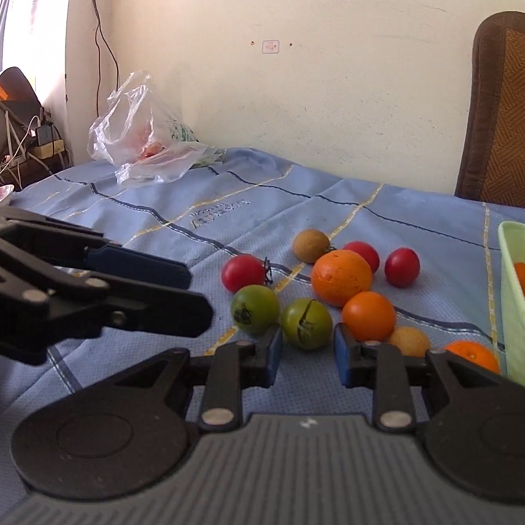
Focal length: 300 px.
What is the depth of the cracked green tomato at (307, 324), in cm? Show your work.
Actual size ≈ 2.9 cm
Edge pixels: (298, 298), (316, 349)
Apparent size = √((316 − 298)² + (349 − 298)²) = 54 px
Distance from the camera = focal length × actual size / apparent size = 300 × 2.9 / 54 = 16.1 cm
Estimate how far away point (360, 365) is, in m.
0.099
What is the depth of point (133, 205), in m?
0.324
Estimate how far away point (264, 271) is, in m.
0.204
